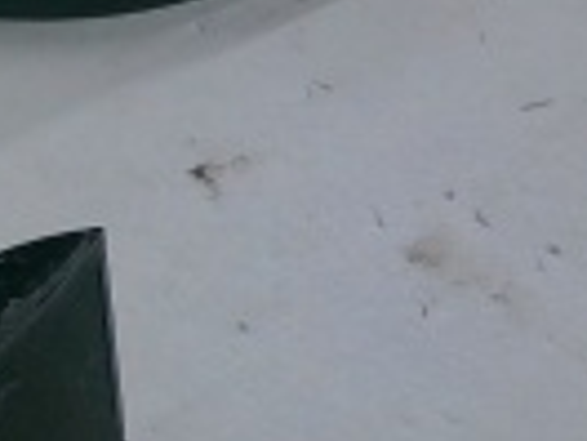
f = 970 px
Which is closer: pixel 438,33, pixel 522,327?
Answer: Pixel 522,327.
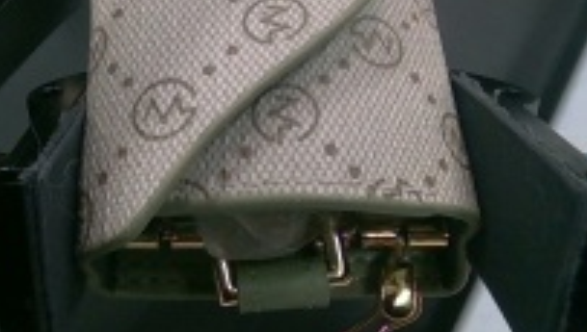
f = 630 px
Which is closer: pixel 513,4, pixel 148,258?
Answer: Pixel 148,258.
